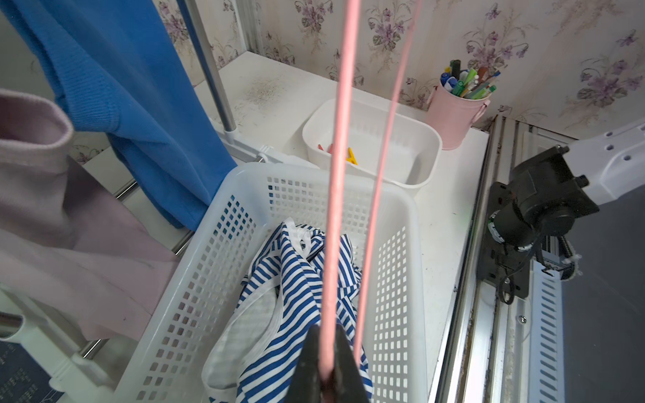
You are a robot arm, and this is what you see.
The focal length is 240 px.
(1) Say whether the pink pen cup near (453, 119) is located less than 30 inches from the camera that shot this.
1: No 2: Yes
Solution: 2
(2) distance pixel (372, 62) and the pink pen cup near (453, 119)
1: 3.4 inches 2: 22.4 inches 3: 12.0 inches 4: 6.4 inches
Solution: 3
(3) Need depth of pixel (447, 360) from the camera.
1: 8.8 inches 2: 12.7 inches
Solution: 2
(4) From pixel (465, 204), how far is pixel (130, 13)?
1: 21.9 inches 2: 45.3 inches
Solution: 1
(5) how far away is pixel (372, 62) from the camera in this shot
1: 25.8 inches 2: 53.3 inches 3: 37.0 inches
Solution: 1
(6) Please compute the straight-line distance between pixel (231, 325) and pixel (498, 223).
1: 37.1 inches 2: 55.9 inches 3: 24.6 inches 4: 16.3 inches
Solution: 4
